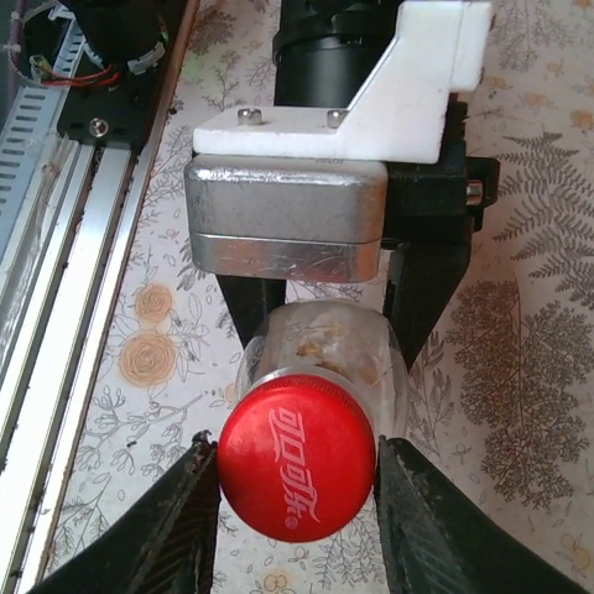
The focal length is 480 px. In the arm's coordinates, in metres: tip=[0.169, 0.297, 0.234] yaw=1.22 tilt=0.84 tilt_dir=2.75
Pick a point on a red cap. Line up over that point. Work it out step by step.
Red cap: pixel (296, 444)
Where the gripper would land: (299, 462)
Error right in the picture ≈ 0.000 m
Error up in the picture ≈ 0.003 m
Picture right, in the arm's axes = (cos(yaw), sin(yaw)) = (cos(1.22), sin(1.22)) = (0.344, 0.939)
Picture up, in the arm's axes = (-sin(yaw), cos(yaw)) = (-0.939, 0.344)
Move = error right × picture right + error up × picture up = 0.000 × (0.344, 0.939) + 0.003 × (-0.939, 0.344) = (-0.003, 0.001) m
New position = tip + move = (0.169, 0.297) + (-0.003, 0.001) = (0.166, 0.298) m
Distance to move = √((-0.003)² + 0.001²) = 0.003 m
Lined up to begin with (within 0.02 m)? 0.003 < 0.02, so yes
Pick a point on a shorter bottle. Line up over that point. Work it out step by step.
Shorter bottle: pixel (321, 386)
Where the gripper would land: (299, 462)
Error right in the picture ≈ 0.005 m
Error up in the picture ≈ 0.013 m
Picture right, in the arm's axes = (cos(yaw), sin(yaw)) = (cos(1.22), sin(1.22)) = (0.344, 0.939)
Picture up, in the arm's axes = (-sin(yaw), cos(yaw)) = (-0.939, 0.344)
Move = error right × picture right + error up × picture up = 0.005 × (0.344, 0.939) + 0.013 × (-0.939, 0.344) = (-0.010, 0.009) m
New position = tip + move = (0.169, 0.297) + (-0.010, 0.009) = (0.159, 0.306) m
Distance to move = √((-0.010)² + 0.009²) = 0.013 m
Lined up to begin with (within 0.02 m)? 0.013 < 0.02, so yes
